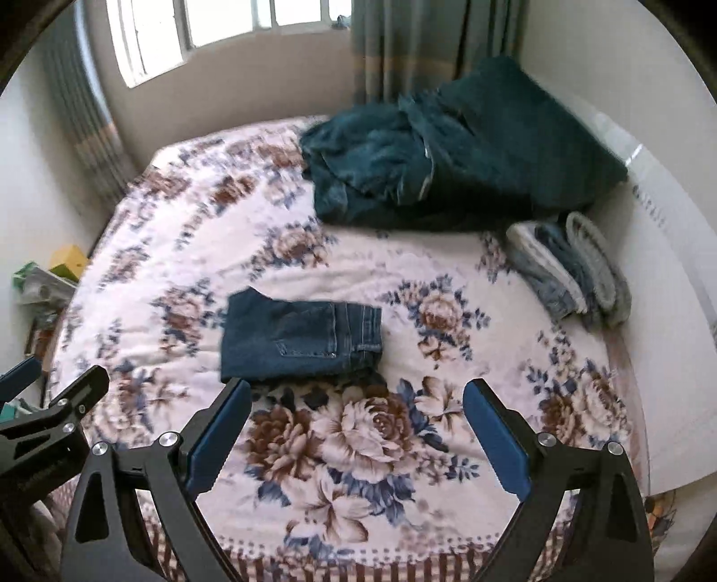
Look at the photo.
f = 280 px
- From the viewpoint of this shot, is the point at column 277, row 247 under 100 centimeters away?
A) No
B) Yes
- B
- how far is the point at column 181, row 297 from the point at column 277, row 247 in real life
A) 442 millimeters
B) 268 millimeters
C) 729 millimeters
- B
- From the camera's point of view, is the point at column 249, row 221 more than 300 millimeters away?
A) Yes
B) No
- A
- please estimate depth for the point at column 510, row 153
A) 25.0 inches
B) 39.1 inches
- A
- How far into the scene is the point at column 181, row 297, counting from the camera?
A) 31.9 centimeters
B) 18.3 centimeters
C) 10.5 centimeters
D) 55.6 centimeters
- D
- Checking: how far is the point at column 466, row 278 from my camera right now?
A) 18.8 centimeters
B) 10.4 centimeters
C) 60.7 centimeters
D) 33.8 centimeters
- C
